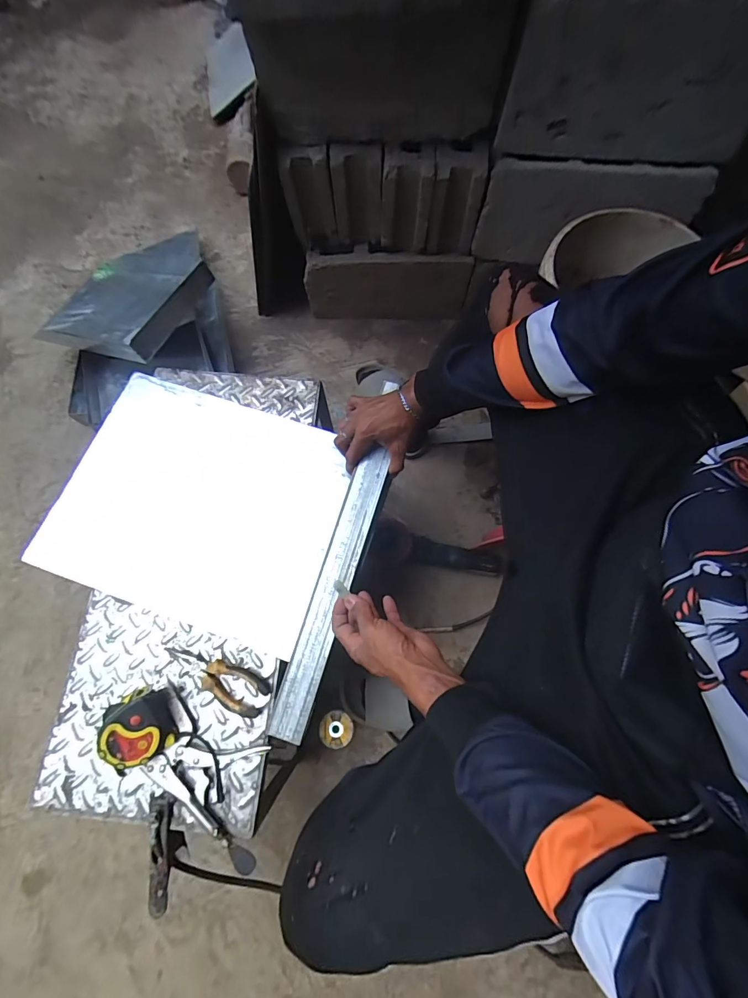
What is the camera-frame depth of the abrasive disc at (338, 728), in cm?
82.4
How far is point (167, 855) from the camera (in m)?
0.512
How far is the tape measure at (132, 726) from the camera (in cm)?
52.8
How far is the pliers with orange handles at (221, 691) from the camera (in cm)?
56.8
